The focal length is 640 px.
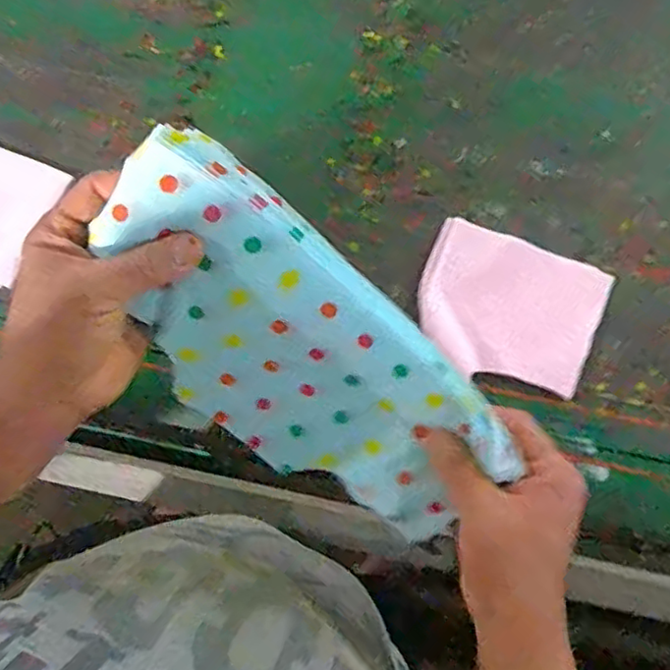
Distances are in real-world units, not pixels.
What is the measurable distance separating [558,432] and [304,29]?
472 mm

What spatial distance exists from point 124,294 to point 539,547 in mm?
285

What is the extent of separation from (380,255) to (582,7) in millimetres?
355

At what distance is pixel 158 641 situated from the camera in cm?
33.1

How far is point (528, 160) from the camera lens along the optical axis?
0.651 metres

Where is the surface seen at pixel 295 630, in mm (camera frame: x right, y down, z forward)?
(-24, 177, 384)

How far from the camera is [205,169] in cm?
34.6

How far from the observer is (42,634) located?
0.311 metres

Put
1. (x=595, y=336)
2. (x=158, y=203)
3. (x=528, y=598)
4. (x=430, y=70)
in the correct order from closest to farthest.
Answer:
(x=158, y=203) → (x=528, y=598) → (x=595, y=336) → (x=430, y=70)

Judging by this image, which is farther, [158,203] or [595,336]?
[595,336]

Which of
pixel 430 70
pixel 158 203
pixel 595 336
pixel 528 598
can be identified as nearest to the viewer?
pixel 158 203

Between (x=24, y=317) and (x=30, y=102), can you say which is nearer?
(x=24, y=317)

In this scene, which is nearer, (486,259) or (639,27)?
(486,259)

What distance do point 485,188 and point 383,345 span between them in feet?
1.101

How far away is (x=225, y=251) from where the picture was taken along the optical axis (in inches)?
14.06

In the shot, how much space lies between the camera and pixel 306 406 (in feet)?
1.335

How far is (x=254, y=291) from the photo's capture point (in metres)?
0.368

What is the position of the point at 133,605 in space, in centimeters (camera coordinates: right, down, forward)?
(-11.2, 15.1, 35.6)

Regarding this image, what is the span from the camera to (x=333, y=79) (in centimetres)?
64.9

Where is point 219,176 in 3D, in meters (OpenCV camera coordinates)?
(-0.063, -0.087, 0.349)

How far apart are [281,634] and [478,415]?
0.173 m

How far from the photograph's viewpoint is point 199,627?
0.350 meters

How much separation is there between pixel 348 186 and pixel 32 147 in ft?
1.073
